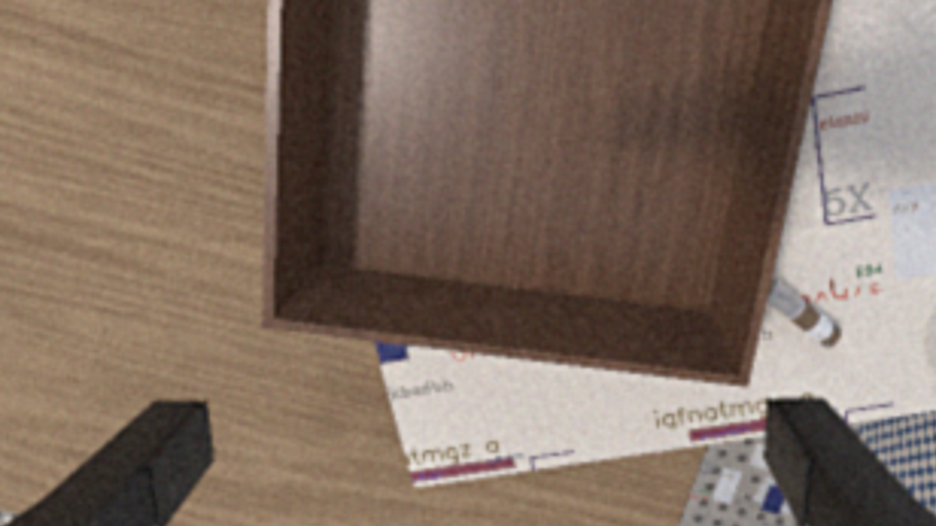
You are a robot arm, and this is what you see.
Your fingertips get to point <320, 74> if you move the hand 10.6 centimeters to the left, 4.3 centimeters up and 25.7 centimeters forward.
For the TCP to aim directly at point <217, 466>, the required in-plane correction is 19.7 centimeters to the left and 21.2 centimeters down.
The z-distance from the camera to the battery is 38.8 centimeters.
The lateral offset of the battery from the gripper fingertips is 16.0 centimeters to the right.
